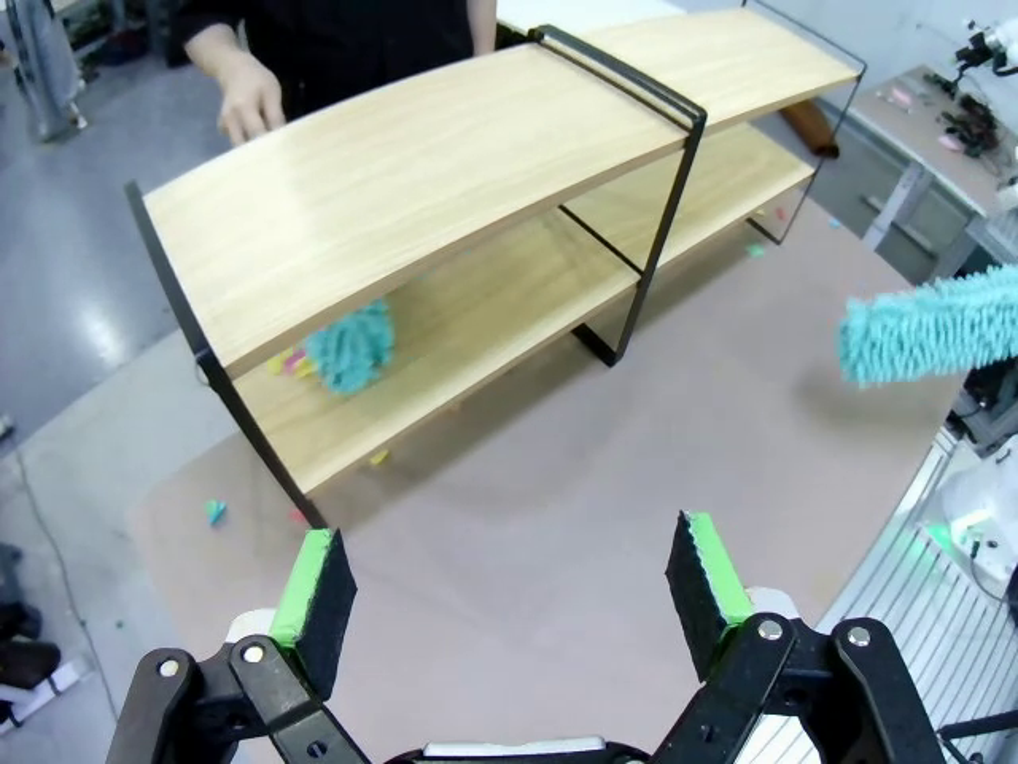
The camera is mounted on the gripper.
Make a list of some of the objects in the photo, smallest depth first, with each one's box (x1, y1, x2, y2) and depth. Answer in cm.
1. teal microfiber duster: [304, 299, 394, 395]; 46.7 cm
2. teal microfiber duster: [840, 266, 1018, 387]; 52.3 cm
3. small colored paper scrap: [205, 500, 227, 527]; 58.4 cm
4. brown cylindrical object: [781, 100, 840, 159]; 258.6 cm

